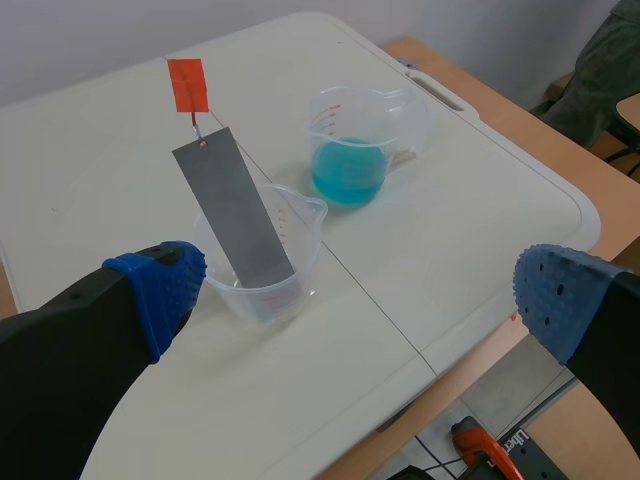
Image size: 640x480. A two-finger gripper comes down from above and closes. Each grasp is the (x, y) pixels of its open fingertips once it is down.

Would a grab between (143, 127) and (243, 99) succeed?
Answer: Yes

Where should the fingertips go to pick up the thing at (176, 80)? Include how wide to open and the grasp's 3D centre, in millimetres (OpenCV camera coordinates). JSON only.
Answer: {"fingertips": [[156, 135], [233, 99]], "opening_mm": 47, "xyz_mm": [-69, -72, 213]}

